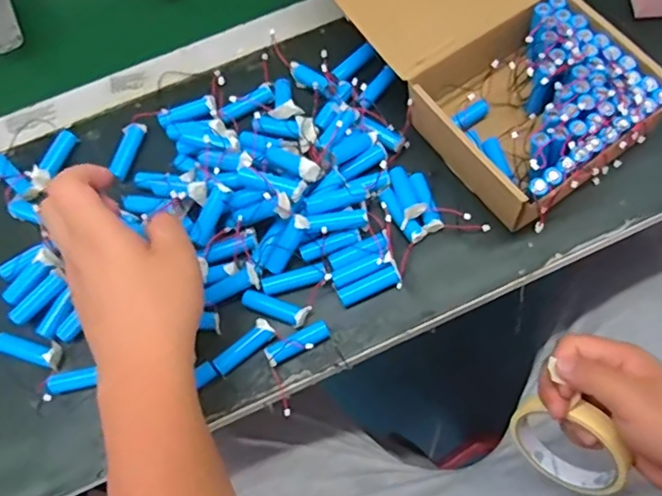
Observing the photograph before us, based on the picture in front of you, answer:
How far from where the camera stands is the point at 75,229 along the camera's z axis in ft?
1.224

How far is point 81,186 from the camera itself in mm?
377

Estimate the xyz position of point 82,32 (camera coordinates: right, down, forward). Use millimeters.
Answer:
(-288, -251, 714)

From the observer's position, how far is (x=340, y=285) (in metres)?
0.449

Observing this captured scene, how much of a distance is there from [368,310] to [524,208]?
0.141 m

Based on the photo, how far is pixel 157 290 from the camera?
0.363 m

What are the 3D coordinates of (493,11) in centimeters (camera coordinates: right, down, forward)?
(13.7, -19.8, 48.9)

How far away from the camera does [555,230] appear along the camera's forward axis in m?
0.454

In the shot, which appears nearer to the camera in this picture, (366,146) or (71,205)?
(71,205)

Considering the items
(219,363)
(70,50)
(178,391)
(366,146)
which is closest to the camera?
(178,391)

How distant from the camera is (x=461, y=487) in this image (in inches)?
20.78

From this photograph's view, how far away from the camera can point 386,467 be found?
1.869 ft

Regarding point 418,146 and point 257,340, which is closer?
point 257,340

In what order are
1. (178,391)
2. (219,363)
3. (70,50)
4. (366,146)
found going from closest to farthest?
(178,391) → (219,363) → (366,146) → (70,50)

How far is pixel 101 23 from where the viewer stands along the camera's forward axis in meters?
0.718

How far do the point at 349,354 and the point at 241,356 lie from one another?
0.267ft

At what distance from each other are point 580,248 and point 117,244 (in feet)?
1.120

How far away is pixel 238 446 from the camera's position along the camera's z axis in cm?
56.3

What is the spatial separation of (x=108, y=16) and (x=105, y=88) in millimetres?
200

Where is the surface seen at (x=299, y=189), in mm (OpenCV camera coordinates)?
(-23, -45, 455)

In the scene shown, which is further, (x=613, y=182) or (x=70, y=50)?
(x=70, y=50)

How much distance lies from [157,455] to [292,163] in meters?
0.247

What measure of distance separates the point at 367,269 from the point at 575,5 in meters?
0.281
